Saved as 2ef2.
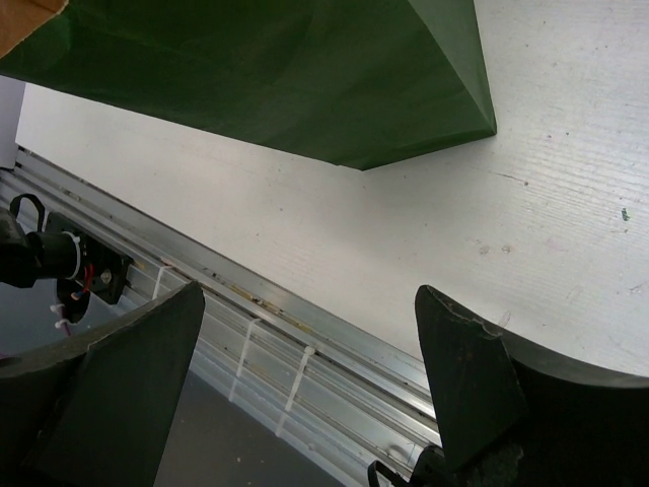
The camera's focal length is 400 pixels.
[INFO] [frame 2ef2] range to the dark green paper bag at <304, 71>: 15 centimetres
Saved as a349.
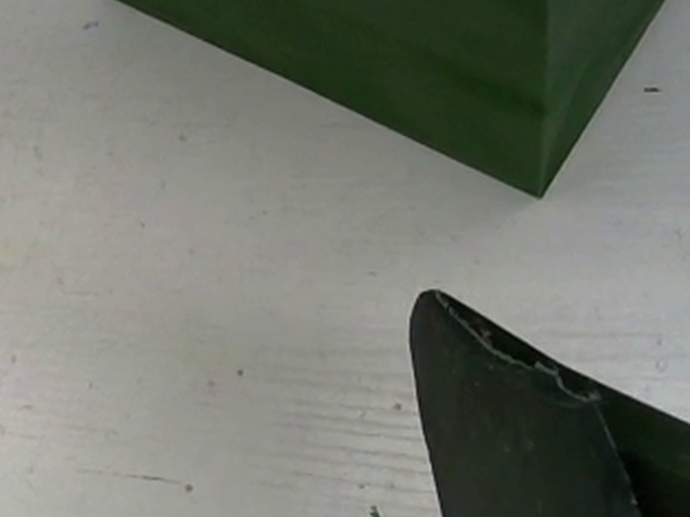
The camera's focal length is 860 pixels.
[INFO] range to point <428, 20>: 23 centimetres
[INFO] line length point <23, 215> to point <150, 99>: 7 centimetres
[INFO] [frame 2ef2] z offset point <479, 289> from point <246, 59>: 16 centimetres
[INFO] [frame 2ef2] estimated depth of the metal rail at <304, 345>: 38 centimetres
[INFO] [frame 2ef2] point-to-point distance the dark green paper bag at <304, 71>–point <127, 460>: 14 centimetres
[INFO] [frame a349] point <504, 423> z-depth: 11 centimetres
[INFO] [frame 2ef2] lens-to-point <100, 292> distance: 52 centimetres
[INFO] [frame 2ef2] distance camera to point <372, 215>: 34 centimetres
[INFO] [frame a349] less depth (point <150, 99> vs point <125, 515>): point <125, 515>
